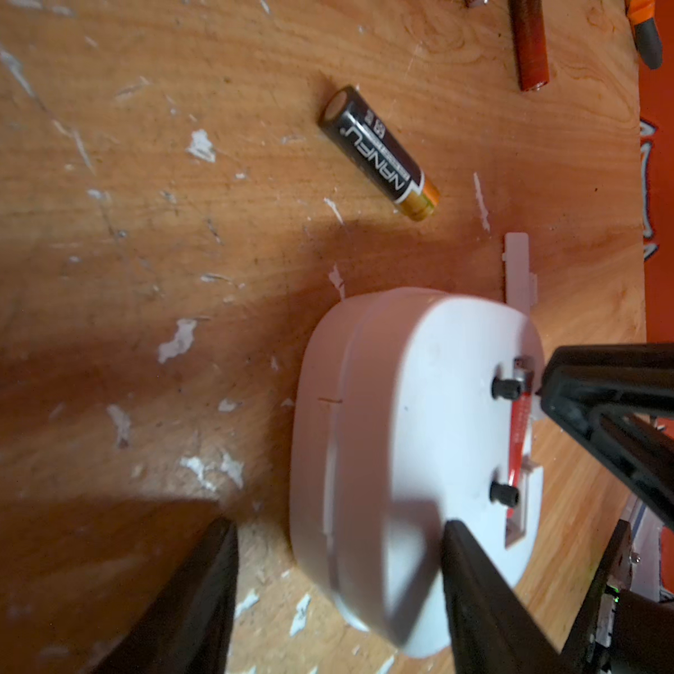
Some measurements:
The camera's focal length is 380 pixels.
Aligning the claw with the red battery at (x=519, y=431) in the gripper frame takes 5.6 cm to the right and 0.6 cm up.
Looking through the camera, the red battery at (x=519, y=431) is about 12.0 cm away.
